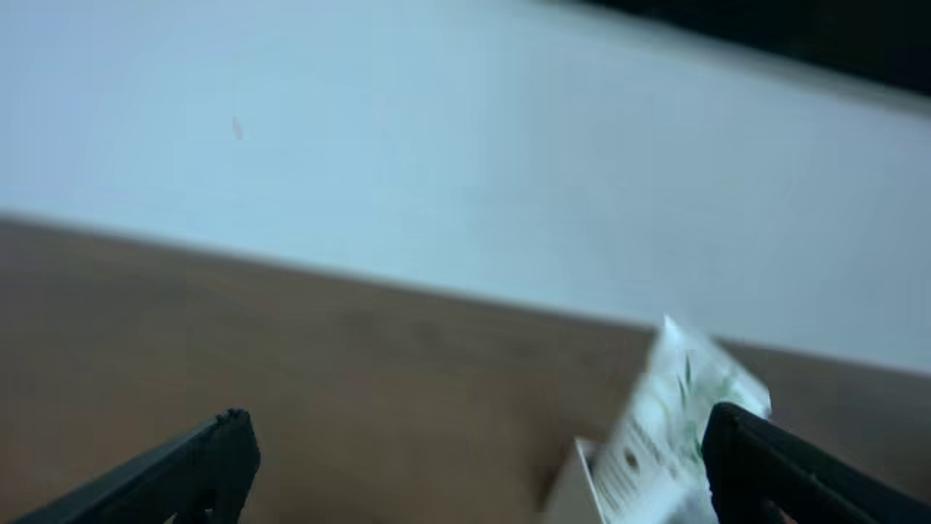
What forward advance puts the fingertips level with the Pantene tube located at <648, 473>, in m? 0.119 m in the pointing direction.
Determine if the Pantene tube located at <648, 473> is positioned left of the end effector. No.
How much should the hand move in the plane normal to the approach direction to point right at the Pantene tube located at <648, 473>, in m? Move the gripper 0.103 m right and 0.155 m down.
